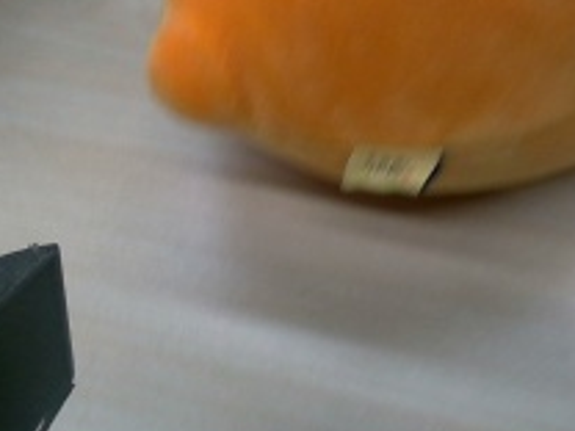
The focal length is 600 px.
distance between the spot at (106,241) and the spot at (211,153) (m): 0.040
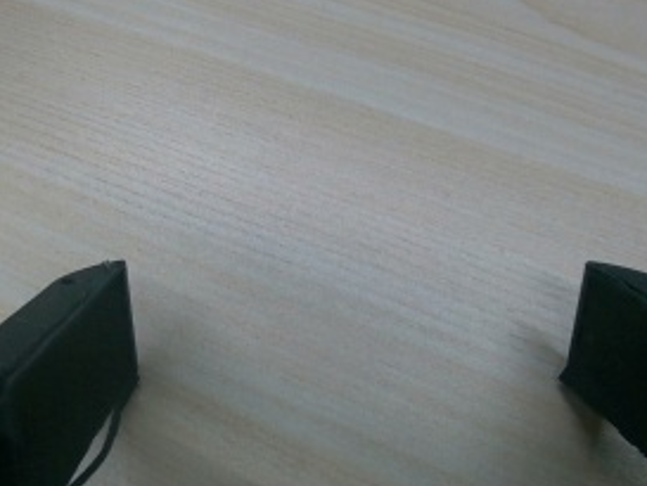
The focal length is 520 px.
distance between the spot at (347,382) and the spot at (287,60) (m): 0.091
